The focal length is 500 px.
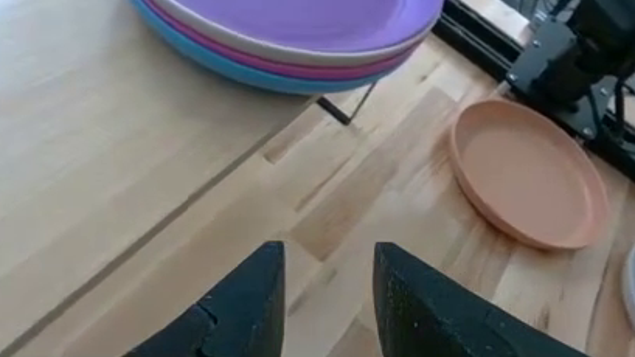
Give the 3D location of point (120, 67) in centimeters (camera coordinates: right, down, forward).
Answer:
(-10.6, -6.0, 26.4)

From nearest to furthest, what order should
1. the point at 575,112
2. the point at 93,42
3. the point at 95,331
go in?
the point at 93,42
the point at 95,331
the point at 575,112

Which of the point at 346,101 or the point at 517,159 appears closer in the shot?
the point at 346,101

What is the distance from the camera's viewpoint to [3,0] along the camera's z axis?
26.1 cm

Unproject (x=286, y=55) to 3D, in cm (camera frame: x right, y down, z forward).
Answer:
(-1.5, -6.0, 24.5)

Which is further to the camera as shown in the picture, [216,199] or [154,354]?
[216,199]

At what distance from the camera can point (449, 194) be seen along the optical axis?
0.510 meters

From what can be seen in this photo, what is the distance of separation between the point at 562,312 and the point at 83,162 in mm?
439

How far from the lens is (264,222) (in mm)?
416

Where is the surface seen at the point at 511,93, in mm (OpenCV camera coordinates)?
(242, -106, 641)

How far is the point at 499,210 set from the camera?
1.714 feet

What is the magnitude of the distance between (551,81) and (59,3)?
21.89 inches

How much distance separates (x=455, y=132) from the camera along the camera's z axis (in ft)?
1.779

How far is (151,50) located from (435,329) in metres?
0.251

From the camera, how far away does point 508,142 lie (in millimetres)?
593

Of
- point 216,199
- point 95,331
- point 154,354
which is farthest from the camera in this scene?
point 216,199

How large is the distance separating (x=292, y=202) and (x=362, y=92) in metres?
0.173

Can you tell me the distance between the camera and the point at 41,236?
201mm

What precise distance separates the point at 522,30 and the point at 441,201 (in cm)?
38.1

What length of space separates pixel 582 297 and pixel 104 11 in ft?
1.582

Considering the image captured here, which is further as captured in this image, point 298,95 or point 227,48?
point 298,95

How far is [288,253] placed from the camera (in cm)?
40.8

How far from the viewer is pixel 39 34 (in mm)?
258
